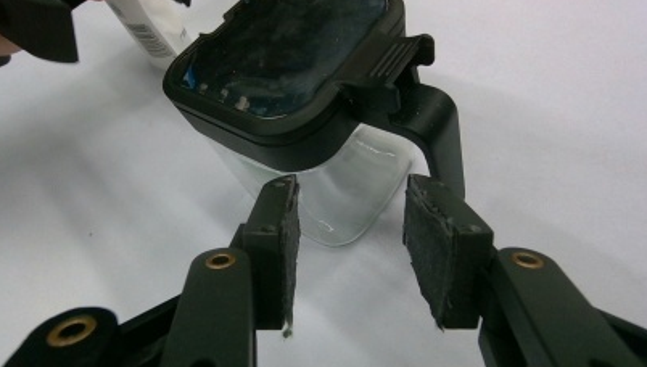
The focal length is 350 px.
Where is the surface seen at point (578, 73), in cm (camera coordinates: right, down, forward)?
(13.9, -6.0, 18.8)

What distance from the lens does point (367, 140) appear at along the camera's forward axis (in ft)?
0.66

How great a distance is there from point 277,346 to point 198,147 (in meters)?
0.14

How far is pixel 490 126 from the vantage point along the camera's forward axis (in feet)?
0.60

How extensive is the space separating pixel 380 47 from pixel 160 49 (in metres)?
0.23

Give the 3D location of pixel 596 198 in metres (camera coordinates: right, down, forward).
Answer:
(0.118, 0.007, 0.150)

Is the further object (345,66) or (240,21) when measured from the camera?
(240,21)

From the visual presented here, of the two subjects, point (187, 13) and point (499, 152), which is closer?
point (499, 152)

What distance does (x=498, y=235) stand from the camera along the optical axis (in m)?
0.15

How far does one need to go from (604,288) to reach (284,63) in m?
0.14

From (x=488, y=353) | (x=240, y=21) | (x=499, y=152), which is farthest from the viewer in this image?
(x=499, y=152)

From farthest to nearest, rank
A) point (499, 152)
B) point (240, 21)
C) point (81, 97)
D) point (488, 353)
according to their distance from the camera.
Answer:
1. point (81, 97)
2. point (499, 152)
3. point (240, 21)
4. point (488, 353)

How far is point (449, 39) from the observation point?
23.0cm

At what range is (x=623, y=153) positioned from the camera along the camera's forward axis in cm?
15.8

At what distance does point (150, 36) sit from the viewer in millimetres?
261

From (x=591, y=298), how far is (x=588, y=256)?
0.02 m

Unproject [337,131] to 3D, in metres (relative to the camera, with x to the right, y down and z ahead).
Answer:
(0.004, -0.016, 0.109)

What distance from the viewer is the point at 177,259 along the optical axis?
0.19 m

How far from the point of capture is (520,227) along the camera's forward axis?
152 millimetres

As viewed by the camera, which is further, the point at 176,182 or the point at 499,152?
the point at 176,182

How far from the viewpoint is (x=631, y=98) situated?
172 mm

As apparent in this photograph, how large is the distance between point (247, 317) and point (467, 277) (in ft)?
0.15

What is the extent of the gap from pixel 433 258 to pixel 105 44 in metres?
0.41
